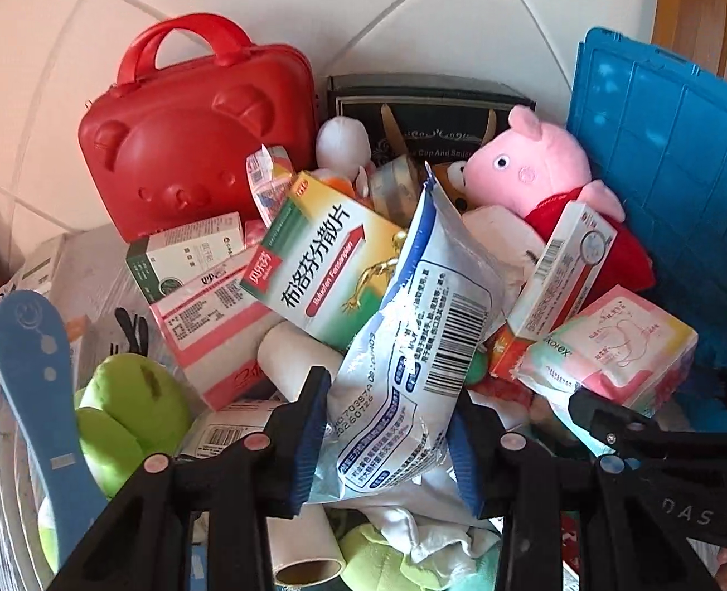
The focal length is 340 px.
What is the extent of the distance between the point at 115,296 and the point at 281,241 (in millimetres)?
320

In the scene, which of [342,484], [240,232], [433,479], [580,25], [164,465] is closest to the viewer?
[164,465]

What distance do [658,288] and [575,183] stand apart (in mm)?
132

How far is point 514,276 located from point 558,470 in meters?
0.176

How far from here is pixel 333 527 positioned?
0.173 m

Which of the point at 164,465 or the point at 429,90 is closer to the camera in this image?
the point at 164,465

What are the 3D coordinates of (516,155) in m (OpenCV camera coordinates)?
(0.127, -0.118, 0.250)

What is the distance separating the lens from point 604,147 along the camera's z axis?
26.1 cm

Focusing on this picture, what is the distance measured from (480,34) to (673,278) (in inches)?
18.74

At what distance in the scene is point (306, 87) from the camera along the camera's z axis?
0.319 metres

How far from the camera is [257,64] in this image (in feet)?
0.888

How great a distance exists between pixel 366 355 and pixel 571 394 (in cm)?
11.5

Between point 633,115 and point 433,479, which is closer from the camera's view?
point 433,479

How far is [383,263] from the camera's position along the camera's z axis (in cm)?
20.0

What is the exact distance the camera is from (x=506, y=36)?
427mm

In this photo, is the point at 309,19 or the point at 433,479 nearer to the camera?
the point at 433,479

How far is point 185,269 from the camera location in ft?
1.111

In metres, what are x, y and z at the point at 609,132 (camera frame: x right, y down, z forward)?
(0.241, -0.161, 0.246)

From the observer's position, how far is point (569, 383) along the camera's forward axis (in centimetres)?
14.4

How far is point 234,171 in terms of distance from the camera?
328 millimetres

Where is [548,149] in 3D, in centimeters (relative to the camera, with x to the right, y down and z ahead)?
(15.0, -11.9, 23.3)

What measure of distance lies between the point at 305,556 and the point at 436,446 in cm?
11.6

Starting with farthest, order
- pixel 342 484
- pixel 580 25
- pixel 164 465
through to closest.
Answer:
pixel 580 25, pixel 342 484, pixel 164 465
